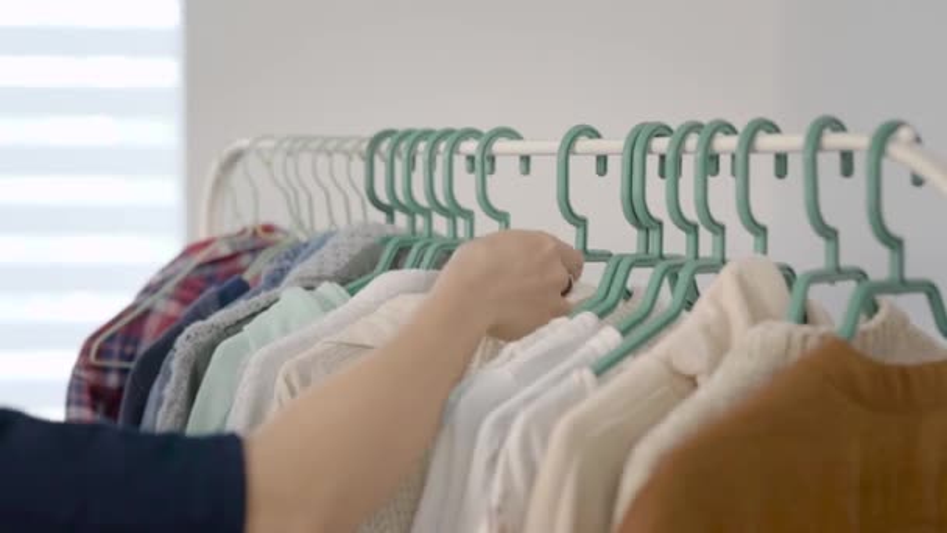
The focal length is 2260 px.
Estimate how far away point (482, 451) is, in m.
1.69
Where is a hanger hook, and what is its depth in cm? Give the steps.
Location: (876, 195)
Endpoints: (883, 123), (893, 279)
Size in pixels = sqrt((893 - 883)^2 + (279 - 123)^2) = 156 px
Physical size ≈ 11.5 cm
Depth = focal length * physical size / size in pixels = 2260 * 11.5 / 156 = 166.6 cm
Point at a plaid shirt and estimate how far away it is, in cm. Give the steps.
Location: (156, 318)
Endpoints: (66, 409), (270, 225)
Size in pixels = sqrt((270 - 66)^2 + (409 - 225)^2) = 275 px
Physical size ≈ 31.7 cm
Depth = focal length * physical size / size in pixels = 2260 * 31.7 / 275 = 260.5 cm
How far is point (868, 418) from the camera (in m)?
1.62
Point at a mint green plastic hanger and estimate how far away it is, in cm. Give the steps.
Location: (689, 267)
Endpoints: (605, 373), (732, 127)
Size in pixels = sqrt((732 - 605)^2 + (373 - 127)^2) = 277 px
Physical size ≈ 22.3 cm
Depth = focal length * physical size / size in pixels = 2260 * 22.3 / 277 = 181.9 cm
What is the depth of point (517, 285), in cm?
181.7
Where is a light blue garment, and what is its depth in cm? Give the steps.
Location: (253, 342)
Endpoints: (186, 430), (326, 282)
Size in pixels = sqrt((326 - 186)^2 + (430 - 282)^2) = 204 px
Physical size ≈ 19.1 cm
Depth = focal length * physical size / size in pixels = 2260 * 19.1 / 204 = 211.6 cm
